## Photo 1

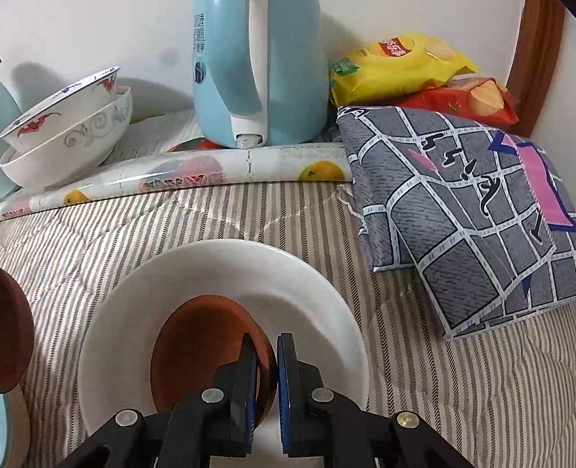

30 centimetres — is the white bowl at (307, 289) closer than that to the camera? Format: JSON {"value": true}
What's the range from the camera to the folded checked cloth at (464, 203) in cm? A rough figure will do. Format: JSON {"value_cm": 17}
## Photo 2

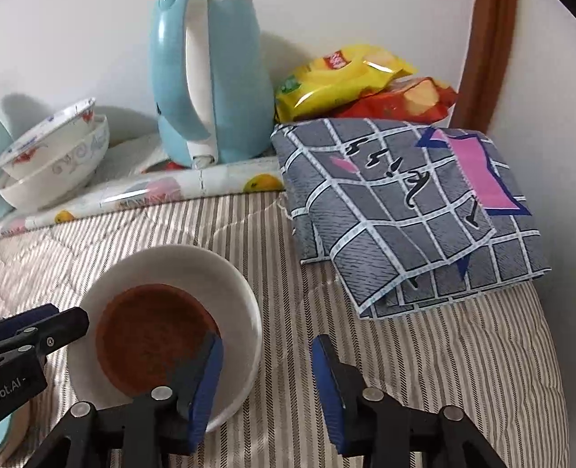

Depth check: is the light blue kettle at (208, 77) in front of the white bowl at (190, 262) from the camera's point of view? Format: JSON {"value": false}
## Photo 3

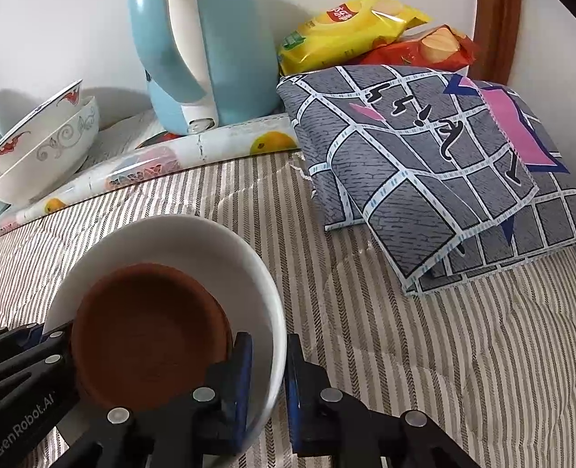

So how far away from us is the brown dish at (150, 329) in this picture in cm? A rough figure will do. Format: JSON {"value_cm": 11}
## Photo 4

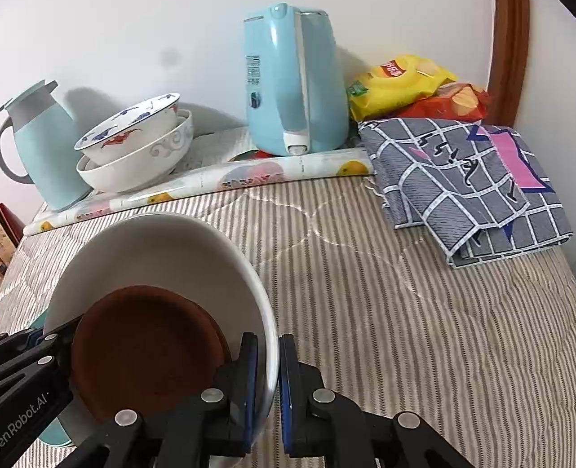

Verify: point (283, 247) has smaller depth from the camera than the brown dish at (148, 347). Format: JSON {"value": false}
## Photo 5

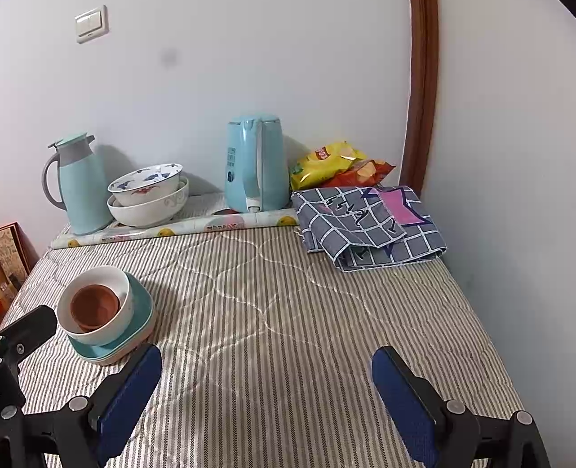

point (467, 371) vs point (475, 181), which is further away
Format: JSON {"value": "point (475, 181)"}
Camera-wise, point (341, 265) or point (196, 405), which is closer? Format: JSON {"value": "point (196, 405)"}
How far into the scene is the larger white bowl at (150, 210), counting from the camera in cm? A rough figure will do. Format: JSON {"value_cm": 50}
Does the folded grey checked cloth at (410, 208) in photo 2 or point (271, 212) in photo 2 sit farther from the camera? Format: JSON {"value": "point (271, 212) in photo 2"}
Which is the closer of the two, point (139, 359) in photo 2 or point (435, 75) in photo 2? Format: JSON {"value": "point (139, 359) in photo 2"}
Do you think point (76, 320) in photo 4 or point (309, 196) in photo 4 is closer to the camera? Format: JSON {"value": "point (76, 320) in photo 4"}
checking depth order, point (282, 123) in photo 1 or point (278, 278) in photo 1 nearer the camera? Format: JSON {"value": "point (278, 278) in photo 1"}
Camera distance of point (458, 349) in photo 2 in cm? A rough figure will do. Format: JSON {"value_cm": 18}
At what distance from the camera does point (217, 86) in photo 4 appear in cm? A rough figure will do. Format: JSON {"value_cm": 42}
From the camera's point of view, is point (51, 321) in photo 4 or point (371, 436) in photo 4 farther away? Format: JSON {"value": "point (51, 321) in photo 4"}
